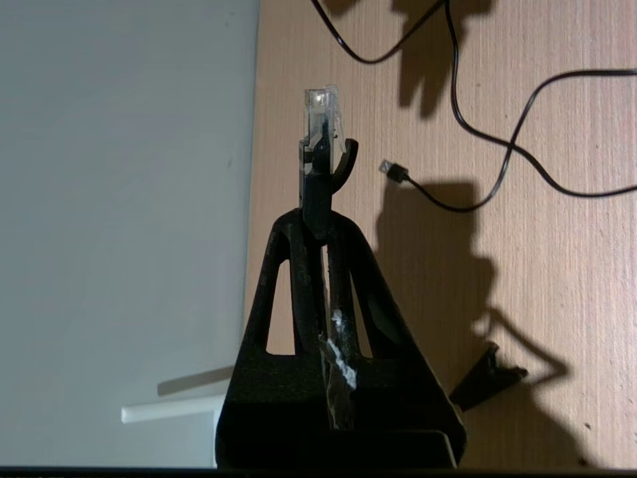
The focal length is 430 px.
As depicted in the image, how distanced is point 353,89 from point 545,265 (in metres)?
0.265

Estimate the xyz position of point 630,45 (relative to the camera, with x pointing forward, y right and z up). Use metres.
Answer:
(0.344, 0.229, 0.143)

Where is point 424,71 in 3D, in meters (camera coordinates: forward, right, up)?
(0.435, 0.102, 0.163)

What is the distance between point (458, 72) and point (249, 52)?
289 mm

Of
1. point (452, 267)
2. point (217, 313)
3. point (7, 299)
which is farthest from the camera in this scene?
point (217, 313)

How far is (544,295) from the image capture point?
0.360m

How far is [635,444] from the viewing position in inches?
12.62

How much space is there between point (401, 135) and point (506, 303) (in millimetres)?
186

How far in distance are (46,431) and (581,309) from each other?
1.424 feet

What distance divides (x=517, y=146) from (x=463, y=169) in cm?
4.7

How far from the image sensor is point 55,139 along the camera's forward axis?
1.147ft

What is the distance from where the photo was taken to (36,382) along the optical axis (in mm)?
327

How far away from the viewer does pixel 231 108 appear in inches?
21.27

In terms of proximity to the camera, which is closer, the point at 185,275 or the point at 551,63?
the point at 551,63

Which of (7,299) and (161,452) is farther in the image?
(161,452)

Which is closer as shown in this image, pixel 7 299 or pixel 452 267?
pixel 7 299

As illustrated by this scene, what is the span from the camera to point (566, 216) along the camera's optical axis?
14.03 inches

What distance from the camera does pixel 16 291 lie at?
318 millimetres

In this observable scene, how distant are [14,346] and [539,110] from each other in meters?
0.462

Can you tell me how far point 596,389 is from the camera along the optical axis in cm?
33.5

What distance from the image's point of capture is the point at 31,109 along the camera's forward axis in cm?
33.5

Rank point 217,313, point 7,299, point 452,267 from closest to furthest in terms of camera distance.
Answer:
point 7,299 → point 452,267 → point 217,313

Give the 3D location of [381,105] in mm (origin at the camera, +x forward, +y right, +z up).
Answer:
(461, 64, 139)
